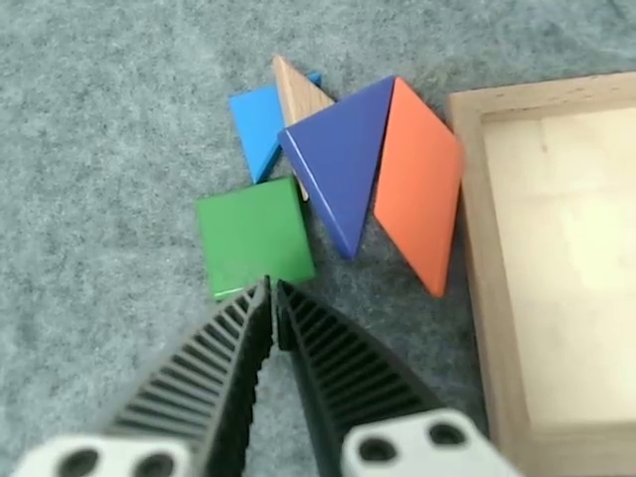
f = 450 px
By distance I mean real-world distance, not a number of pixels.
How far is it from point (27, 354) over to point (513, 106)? roughly 186 millimeters
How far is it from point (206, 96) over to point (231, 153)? roughly 26 millimeters
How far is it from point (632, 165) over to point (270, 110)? roughly 122 millimeters
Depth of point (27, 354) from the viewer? roughly 158 millimeters
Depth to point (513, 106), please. roughly 148 millimeters
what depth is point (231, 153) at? roughly 165 millimeters
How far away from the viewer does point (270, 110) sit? roughly 157 millimeters
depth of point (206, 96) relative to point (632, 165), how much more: roughly 24 millimeters
